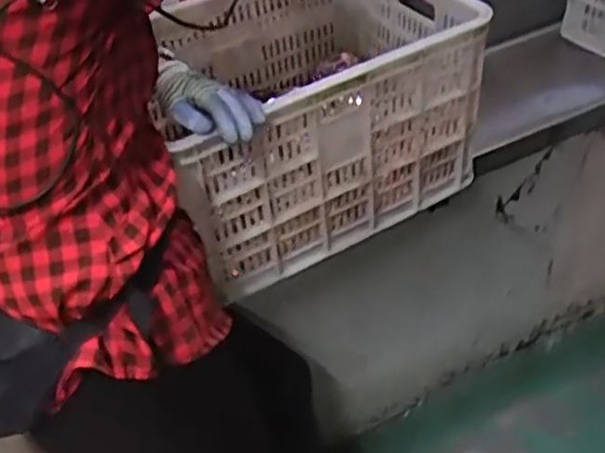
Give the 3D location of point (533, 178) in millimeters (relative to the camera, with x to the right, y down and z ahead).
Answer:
(371, -77, 1169)

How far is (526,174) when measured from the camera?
3.773 feet

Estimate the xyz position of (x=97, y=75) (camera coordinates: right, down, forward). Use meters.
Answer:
(-0.202, -0.149, 0.696)

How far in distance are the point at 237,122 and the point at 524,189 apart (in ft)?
1.88

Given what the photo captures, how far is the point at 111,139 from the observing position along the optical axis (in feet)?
2.36

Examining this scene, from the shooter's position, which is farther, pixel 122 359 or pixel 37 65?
pixel 122 359

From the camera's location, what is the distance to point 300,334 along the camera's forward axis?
1.20 meters

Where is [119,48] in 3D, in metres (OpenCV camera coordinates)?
(-0.183, -0.179, 0.710)

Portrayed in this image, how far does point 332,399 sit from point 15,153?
2.731 ft

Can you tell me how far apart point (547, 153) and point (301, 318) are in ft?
1.52

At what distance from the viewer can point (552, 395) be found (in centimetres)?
143.4

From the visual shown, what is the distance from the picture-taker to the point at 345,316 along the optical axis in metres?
1.21

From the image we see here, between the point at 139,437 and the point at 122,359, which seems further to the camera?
the point at 139,437

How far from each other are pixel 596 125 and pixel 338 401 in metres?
0.65

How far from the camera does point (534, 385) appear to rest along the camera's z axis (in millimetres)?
1441

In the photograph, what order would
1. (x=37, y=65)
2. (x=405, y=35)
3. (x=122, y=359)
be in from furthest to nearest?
1. (x=405, y=35)
2. (x=122, y=359)
3. (x=37, y=65)

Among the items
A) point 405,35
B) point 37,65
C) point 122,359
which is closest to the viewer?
point 37,65

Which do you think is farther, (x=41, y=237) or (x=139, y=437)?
(x=139, y=437)

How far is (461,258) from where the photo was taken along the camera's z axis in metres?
1.24

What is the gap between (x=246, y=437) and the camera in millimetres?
1021

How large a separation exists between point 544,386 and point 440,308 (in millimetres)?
312

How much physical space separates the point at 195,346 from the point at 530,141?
1.970ft

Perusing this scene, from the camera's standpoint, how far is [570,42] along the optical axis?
44.09 inches
